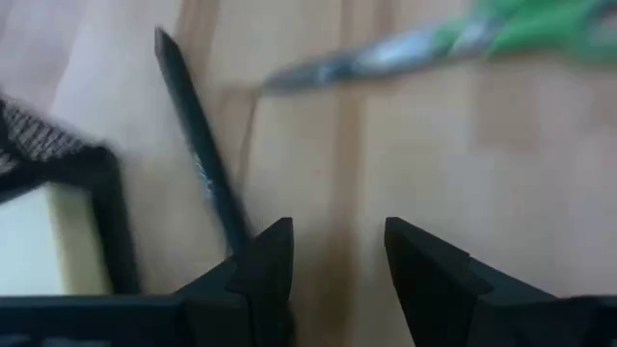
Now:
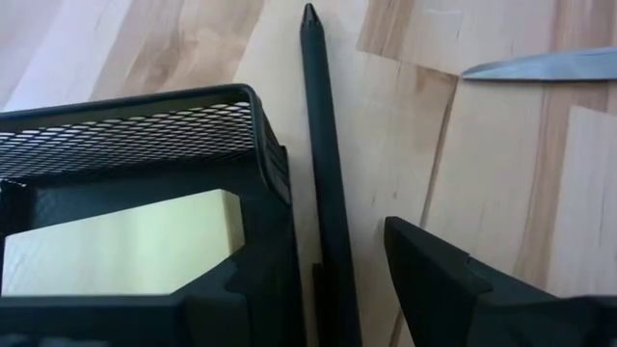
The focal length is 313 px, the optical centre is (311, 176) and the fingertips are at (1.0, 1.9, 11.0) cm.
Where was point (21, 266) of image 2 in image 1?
out of view
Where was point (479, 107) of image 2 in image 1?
[281, 116]
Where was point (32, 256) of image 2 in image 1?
out of view
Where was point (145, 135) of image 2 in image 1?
out of view
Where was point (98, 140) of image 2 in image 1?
out of view
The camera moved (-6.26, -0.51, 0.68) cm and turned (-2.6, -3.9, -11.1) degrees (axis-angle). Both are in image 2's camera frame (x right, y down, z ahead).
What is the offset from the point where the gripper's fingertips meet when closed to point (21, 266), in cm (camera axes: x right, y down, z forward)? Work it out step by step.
In image 1: out of view, so can't triangulate
Depth by eye ~ 9.2 cm
Right of the camera = (x - centre x) * depth / focal length = (21 - 311) * 9.2 / 313 = -8.5 cm
Down from the camera = (y - centre y) * depth / focal length = (266 - 176) * 9.2 / 313 = 2.6 cm
Offset = (right, down, depth) - fingertips = (-8.5, 2.6, 9.2) - (1.0, 1.9, 11.0) = (-9.5, 0.7, -1.8) cm
Between the fingers? no
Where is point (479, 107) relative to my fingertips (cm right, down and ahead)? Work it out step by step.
In image 1: (281, 116)
Lens distortion: small
With the camera's turn undone = (281, 116) rotated by (2.6, 3.9, 11.1) degrees = (316, 99)
Parallax in x = 316 - 479 = -163 px
Pixels from centre = 316 - 311 = 5 px
Depth = (focal length * move right - pixels from centre * move ahead) / parallax = (313 * (-6.26) - 5 * 0.68) / (-163) = (-1959.38 - 3.4) / (-163) = -1962.78 / (-163) = 12.0 cm
Right of the camera = (x - centre x) * depth / focal length = (479 - 311) * 12.0 / 313 = 6.4 cm
Down from the camera = (y - centre y) * depth / focal length = (107 - 176) * 12.0 / 313 = -2.6 cm
Offset = (right, down, depth) - fingertips = (6.4, -2.6, 12.0) - (1.0, 1.9, 11.0) = (5.4, -4.5, 1.0) cm
Between the fingers? no
